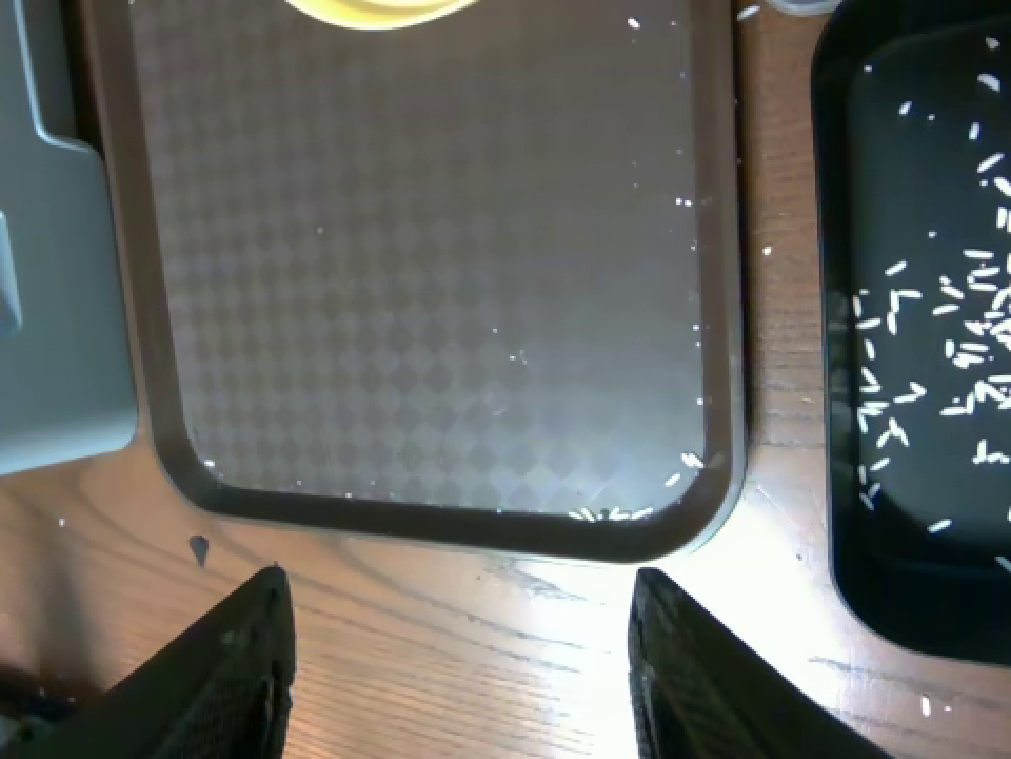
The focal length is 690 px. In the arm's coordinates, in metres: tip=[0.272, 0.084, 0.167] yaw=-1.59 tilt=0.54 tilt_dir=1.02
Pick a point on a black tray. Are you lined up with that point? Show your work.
Black tray: at (929, 591)
Going straight down, the gripper lands at: (674, 403)
Gap right in the picture: about 0.083 m
Gap up in the picture: about -0.051 m
Picture right, in the arm's axes = (cos(yaw), sin(yaw)) = (cos(-1.59), sin(-1.59)) = (-0.019, -1.000)
Picture up, in the arm's axes = (-sin(yaw), cos(yaw)) = (1.000, -0.019)
Move = gap right * picture right + gap up * picture up = 0.083 * (-0.019, -1.000) + (-0.051) * (1.000, -0.019) = (-0.053, -0.082) m
New position = tip + move = (0.272, 0.084) + (-0.053, -0.082) = (0.219, 0.002) m
Distance to move = sqrt((-0.053)^2 + (-0.082)^2) = 0.098 m
Lined up (within 0.02 m)? 0.098 >= 0.02, so no
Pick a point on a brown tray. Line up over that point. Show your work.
Brown tray: at (424, 201)
Going straight down, the gripper lands at: (674, 403)
Gap right in the picture: about -0.104 m
Gap up in the picture: about 0.075 m
Picture right, in the arm's axes = (cos(yaw), sin(yaw)) = (cos(-1.59), sin(-1.59)) = (-0.019, -1.000)
Picture up, in the arm's axes = (-sin(yaw), cos(yaw)) = (1.000, -0.019)
Move = gap right * picture right + gap up * picture up = -0.104 * (-0.019, -1.000) + 0.075 * (1.000, -0.019) = (0.077, 0.103) m
New position = tip + move = (0.272, 0.084) + (0.077, 0.103) = (0.349, 0.187) m
Distance to move = sqrt(0.077^2 + 0.103^2) = 0.129 m
Lined up before the move (within 0.02 m)? 0.129 >= 0.02, so no
